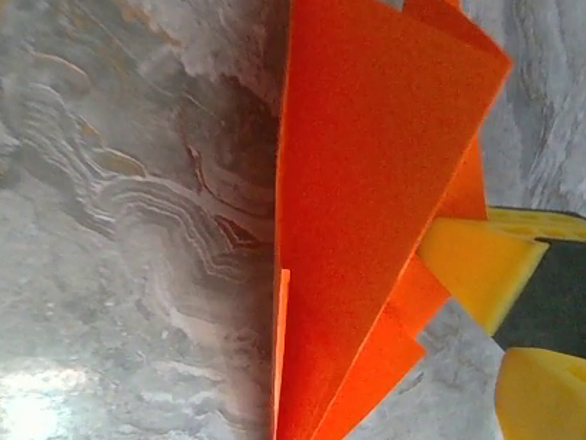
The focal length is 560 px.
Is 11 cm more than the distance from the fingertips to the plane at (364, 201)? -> Yep.
